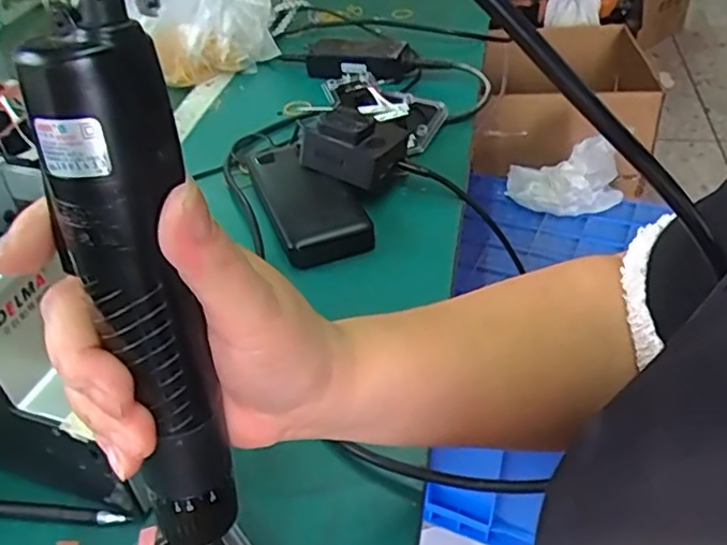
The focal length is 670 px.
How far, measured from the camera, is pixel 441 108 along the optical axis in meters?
0.692

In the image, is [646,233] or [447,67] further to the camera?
[447,67]

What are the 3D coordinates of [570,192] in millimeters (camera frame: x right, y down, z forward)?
(365, -140, 1174)

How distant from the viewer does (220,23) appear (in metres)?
0.810

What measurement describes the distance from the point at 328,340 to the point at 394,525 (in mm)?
158

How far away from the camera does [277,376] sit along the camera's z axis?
24.1cm

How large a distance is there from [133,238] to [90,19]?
6.1 cm

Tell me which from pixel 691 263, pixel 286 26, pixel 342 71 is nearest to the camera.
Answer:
pixel 691 263

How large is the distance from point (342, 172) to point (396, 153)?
0.052 m

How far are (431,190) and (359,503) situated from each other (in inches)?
12.36

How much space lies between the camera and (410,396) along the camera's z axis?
288 millimetres

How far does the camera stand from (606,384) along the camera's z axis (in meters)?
0.324

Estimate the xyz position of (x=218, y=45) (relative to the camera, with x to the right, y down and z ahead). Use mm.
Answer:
(-178, -278, 819)

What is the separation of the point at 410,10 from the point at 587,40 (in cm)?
96.0

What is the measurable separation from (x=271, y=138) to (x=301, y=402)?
0.483 meters

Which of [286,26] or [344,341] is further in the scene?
[286,26]

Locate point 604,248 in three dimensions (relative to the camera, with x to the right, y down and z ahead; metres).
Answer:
(0.421, -0.042, 1.169)

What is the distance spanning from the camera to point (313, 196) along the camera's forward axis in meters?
0.582

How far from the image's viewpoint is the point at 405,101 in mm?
708

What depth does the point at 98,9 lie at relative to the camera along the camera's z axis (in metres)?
0.177

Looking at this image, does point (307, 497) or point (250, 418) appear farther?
point (307, 497)

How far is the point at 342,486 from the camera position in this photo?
38.3 centimetres

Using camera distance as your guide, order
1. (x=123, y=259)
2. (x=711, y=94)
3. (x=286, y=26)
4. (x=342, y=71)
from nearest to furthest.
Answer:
(x=123, y=259)
(x=342, y=71)
(x=286, y=26)
(x=711, y=94)
